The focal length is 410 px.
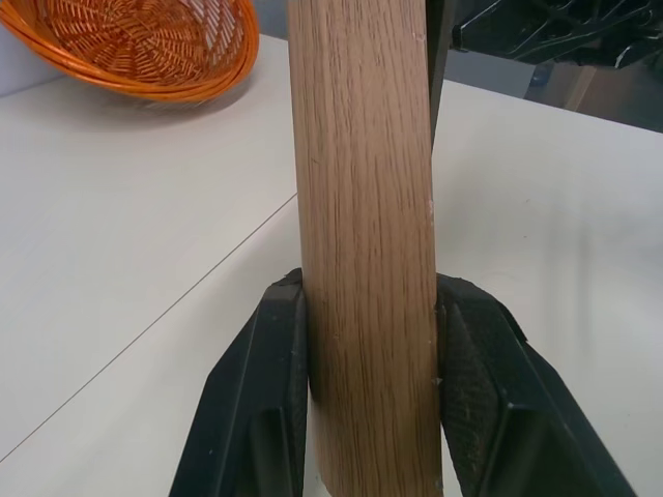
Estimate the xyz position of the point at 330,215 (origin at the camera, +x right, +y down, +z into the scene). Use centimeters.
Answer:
(0.0, -0.7, 8.3)

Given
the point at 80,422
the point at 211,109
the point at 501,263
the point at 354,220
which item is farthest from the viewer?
the point at 211,109

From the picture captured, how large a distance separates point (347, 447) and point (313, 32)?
0.288ft

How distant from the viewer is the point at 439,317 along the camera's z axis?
0.082 m

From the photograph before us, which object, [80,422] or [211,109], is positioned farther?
[211,109]

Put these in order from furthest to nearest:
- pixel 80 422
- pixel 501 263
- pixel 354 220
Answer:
pixel 501 263 > pixel 80 422 > pixel 354 220

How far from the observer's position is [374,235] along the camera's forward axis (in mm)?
82

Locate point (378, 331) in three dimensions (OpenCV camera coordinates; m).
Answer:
(0.009, 0.016, 0.080)

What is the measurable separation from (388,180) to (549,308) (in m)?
0.248

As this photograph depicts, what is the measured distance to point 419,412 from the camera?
0.083m

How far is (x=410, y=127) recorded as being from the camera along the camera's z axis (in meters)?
0.084

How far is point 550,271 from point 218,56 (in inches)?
17.39

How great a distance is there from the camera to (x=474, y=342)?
0.222 feet

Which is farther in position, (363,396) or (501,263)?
(501,263)

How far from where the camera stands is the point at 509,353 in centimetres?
6.6

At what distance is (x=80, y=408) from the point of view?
0.712 feet

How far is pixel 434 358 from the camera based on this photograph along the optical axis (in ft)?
0.272

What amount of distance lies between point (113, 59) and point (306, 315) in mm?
486

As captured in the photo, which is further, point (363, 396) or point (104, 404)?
point (104, 404)

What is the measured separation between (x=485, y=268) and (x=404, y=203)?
0.245 metres

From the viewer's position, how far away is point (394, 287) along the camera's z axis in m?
0.081

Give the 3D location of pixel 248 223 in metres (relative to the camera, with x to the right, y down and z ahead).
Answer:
(-0.067, -0.023, 0.331)

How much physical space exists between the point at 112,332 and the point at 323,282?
8.68 inches
